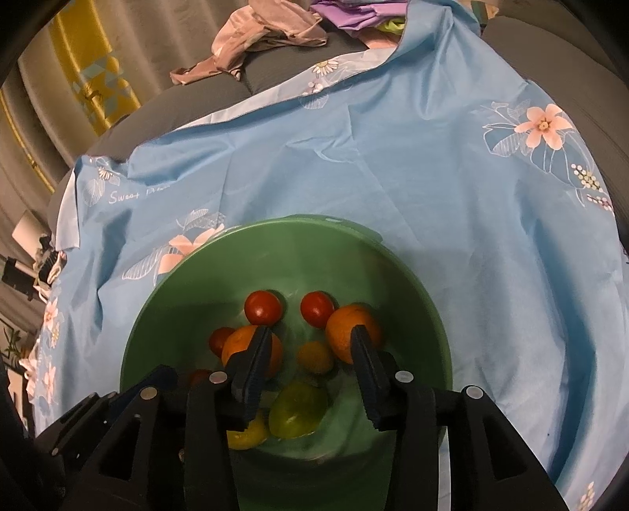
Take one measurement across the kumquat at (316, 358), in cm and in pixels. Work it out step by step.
True size ≈ 2.7 cm
Edge pixels: (304, 343), (328, 373)
Size in the image = √((328 − 304)² + (373 − 343)²) = 38 px
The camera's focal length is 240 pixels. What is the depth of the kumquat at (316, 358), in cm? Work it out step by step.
Distance from the camera = focal length × true size ÷ size in the image = 240 × 2.7 ÷ 38 = 17.1 cm
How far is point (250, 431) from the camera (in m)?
0.13
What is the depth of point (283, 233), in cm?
16.9
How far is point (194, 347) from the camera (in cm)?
18.8
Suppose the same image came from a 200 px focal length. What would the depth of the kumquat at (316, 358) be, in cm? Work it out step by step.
Distance from the camera = focal length × true size ÷ size in the image = 200 × 2.7 ÷ 38 = 14.2 cm
